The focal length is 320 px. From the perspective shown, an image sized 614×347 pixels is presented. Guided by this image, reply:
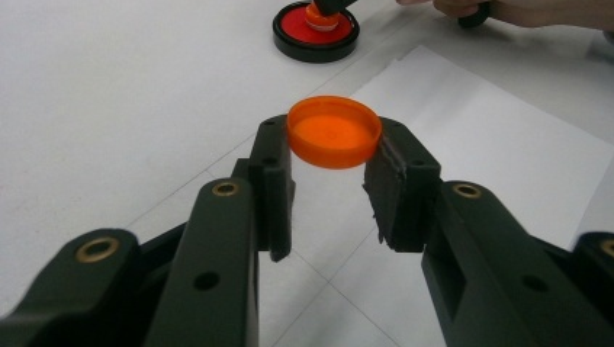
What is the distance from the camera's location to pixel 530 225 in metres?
0.170

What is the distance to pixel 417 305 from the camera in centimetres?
14.4

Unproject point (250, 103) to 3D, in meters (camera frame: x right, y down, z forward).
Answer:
(-0.038, -0.047, 0.212)

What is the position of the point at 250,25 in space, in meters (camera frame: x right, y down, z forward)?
(-0.048, -0.125, 0.264)

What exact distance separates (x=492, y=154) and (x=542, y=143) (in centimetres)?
3.9

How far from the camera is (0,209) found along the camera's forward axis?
0.524ft

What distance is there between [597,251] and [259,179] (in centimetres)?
7.6

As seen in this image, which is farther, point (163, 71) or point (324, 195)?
point (163, 71)

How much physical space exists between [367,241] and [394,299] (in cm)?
3.0

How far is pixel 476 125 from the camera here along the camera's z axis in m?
0.210

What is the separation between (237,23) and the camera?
26.4 cm

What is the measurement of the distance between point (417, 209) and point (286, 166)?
0.038 m

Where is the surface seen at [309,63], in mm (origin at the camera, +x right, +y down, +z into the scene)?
(2, -84, 240)

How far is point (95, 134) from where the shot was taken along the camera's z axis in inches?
7.51

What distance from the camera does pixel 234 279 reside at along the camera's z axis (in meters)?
0.054

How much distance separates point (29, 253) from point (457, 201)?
18.5 cm

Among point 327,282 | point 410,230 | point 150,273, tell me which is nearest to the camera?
point 150,273

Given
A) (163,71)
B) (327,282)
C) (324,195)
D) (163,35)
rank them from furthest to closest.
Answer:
(163,35)
(163,71)
(324,195)
(327,282)

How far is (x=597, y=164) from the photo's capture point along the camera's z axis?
0.196m

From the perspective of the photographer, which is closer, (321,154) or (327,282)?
(321,154)

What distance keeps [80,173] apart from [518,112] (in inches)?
11.11

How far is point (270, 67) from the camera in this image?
234mm
